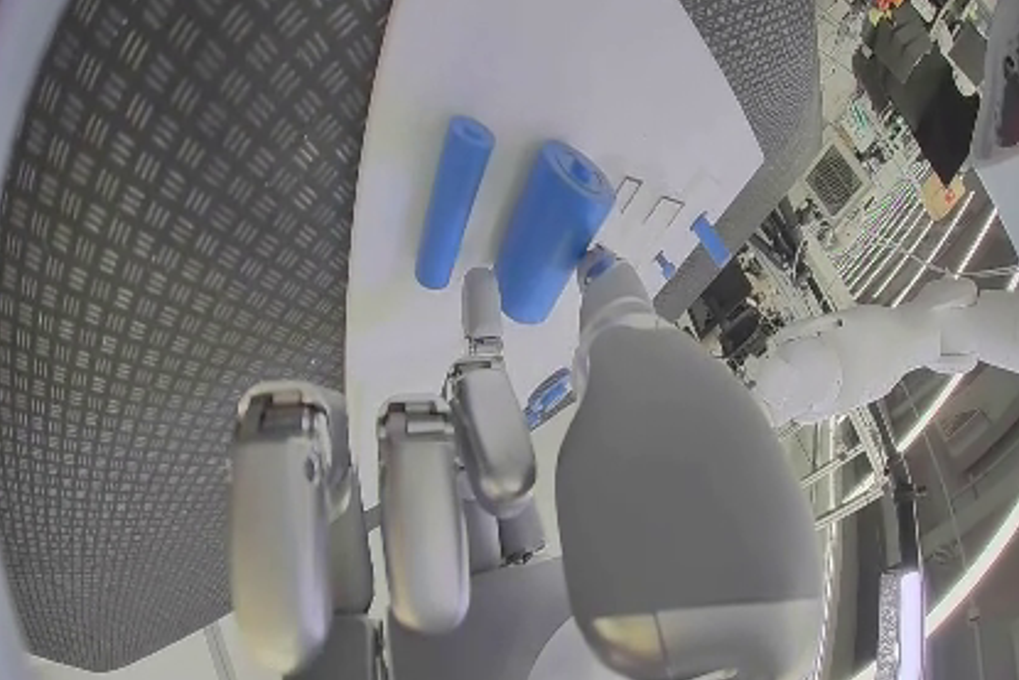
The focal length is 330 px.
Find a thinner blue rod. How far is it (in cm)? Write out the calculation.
Position in the image: (450, 202)
Opposite edges: (423, 286), (475, 120)
Span in pixels = sqrt((475 - 423)**2 + (286 - 120)**2) = 174 px
True span ~ 5.0 cm
Distance = focal length * true span / span in pixels = 330 * 5.0 / 174 = 9.5 cm
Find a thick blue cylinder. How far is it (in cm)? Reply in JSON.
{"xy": [548, 229], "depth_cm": 11.7}
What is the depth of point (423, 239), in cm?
10.3
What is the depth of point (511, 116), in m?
0.100
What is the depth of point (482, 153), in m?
0.086
